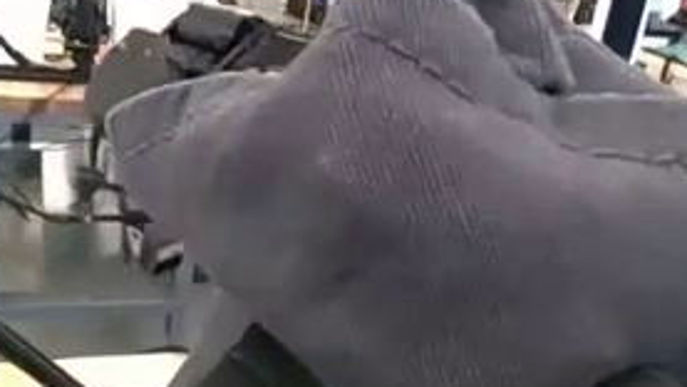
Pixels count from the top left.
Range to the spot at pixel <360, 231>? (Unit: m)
Around 0.072 m
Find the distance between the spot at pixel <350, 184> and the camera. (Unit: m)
Around 0.071 m
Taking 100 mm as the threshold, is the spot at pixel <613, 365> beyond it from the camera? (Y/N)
N
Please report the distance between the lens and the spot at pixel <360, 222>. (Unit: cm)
Around 7.2 cm
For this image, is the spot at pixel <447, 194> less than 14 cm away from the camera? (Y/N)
Y
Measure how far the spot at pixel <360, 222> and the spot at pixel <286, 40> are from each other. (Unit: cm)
Around 60.5 cm
